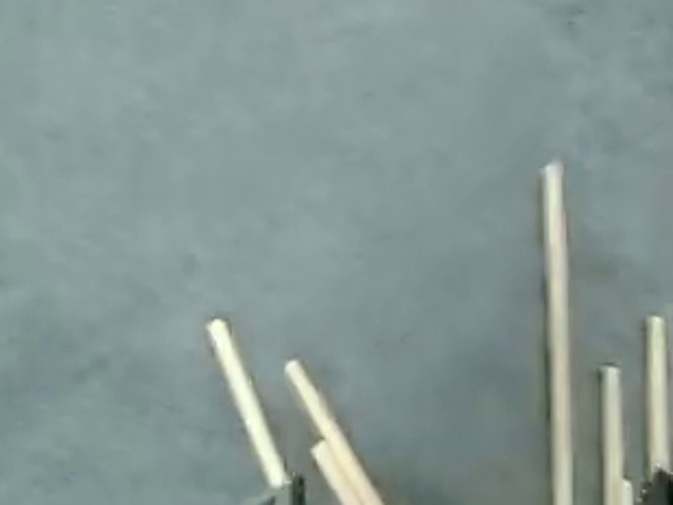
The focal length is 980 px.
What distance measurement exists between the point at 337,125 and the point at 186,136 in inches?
2.05

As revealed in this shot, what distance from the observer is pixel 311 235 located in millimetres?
335

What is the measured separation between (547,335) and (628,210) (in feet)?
0.199

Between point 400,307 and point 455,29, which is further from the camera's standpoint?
point 455,29

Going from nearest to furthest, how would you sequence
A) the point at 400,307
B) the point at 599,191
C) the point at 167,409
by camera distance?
1. the point at 167,409
2. the point at 400,307
3. the point at 599,191

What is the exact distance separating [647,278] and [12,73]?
231 mm

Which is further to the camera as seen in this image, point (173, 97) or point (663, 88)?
point (663, 88)

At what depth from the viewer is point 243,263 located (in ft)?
1.073

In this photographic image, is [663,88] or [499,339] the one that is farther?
[663,88]

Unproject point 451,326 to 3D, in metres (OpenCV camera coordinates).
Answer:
(0.040, 0.026, 0.341)

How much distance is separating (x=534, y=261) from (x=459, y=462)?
0.258ft

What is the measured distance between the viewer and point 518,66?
1.223 feet

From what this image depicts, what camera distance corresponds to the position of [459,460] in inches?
12.99

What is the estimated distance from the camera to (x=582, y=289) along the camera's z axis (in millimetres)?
357

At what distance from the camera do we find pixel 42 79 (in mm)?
325

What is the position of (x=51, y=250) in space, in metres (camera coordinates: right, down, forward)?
(-0.088, 0.000, 0.312)

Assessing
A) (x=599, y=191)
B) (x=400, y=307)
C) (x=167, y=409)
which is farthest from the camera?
(x=599, y=191)

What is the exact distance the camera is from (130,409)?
30.7 cm

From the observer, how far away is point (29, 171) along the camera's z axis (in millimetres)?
317

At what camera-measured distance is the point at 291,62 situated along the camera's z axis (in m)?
0.349

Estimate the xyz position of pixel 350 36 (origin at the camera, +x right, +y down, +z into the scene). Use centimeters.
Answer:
(0.5, -7.6, 35.7)

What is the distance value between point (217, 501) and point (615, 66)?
0.222 metres

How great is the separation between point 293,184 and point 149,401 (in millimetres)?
87
